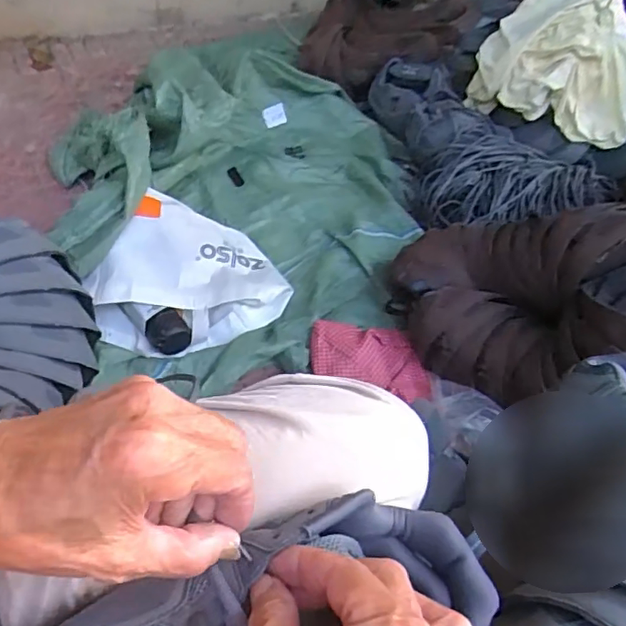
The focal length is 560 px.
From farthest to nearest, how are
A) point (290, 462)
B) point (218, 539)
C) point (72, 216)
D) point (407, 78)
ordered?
point (407, 78) > point (72, 216) > point (290, 462) > point (218, 539)

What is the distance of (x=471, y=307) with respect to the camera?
32.98 inches

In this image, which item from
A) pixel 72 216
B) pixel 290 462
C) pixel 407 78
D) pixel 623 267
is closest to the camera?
pixel 290 462

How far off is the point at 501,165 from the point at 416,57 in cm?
40.4

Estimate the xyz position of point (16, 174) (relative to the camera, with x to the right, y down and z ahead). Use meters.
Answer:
(-0.533, -0.247, 1.004)

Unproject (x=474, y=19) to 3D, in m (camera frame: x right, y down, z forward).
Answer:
(0.366, -0.666, 1.334)

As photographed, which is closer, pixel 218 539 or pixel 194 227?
pixel 218 539

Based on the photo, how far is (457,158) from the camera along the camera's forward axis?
1101 millimetres

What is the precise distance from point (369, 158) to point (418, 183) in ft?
0.409

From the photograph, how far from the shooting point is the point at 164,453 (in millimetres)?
201

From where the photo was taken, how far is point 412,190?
46.54 inches

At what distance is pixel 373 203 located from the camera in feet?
3.684

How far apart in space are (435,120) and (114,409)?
1088 mm

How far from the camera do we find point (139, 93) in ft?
3.667

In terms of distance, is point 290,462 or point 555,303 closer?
point 290,462

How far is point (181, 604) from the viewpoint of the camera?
247 millimetres

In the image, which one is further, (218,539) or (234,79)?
(234,79)

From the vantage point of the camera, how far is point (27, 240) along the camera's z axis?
66.4cm

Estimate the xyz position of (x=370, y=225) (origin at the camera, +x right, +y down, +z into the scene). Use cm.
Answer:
(10.6, -16.1, 106.2)

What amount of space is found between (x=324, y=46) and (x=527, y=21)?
42.2 cm

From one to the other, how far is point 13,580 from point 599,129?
1.263 m

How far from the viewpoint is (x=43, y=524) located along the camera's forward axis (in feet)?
0.640

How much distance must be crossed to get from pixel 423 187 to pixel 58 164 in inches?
27.24
